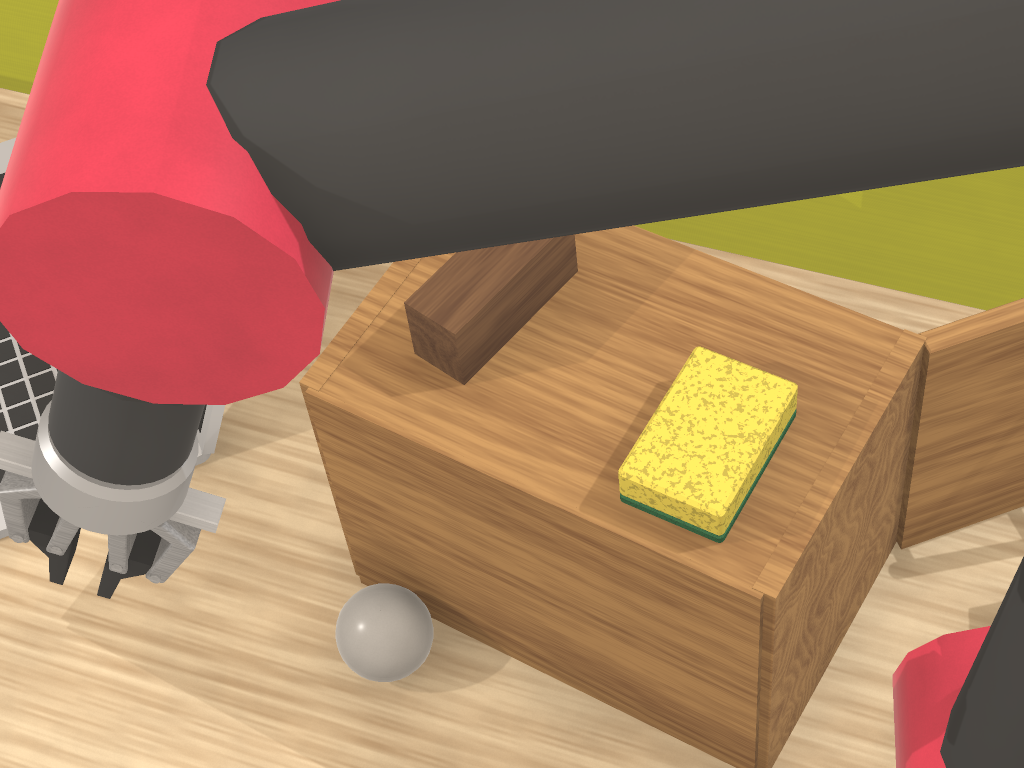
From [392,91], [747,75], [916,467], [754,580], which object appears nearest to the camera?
[747,75]

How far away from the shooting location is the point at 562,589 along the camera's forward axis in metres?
1.024

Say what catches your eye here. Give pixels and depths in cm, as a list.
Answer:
- sponge [708,444]: 93.7 cm

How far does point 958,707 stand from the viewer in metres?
0.809

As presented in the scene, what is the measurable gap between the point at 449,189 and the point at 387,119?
0.026m

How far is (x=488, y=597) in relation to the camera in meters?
1.084

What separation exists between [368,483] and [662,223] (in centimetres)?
62.7

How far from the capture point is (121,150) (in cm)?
54.2

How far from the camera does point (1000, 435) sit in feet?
3.550

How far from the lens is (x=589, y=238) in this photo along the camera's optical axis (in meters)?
1.056

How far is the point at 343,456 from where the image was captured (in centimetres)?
104.6

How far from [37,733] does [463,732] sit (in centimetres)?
25.1

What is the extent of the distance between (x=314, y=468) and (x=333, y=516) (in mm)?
39

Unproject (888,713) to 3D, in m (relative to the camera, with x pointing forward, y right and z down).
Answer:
(1.089, 0.213, 0.186)

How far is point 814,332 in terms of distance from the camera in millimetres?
1005

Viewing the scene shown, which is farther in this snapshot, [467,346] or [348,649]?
[348,649]

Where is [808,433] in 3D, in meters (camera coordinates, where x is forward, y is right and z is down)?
(0.968, 0.149, 0.025)

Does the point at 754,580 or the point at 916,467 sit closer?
the point at 754,580
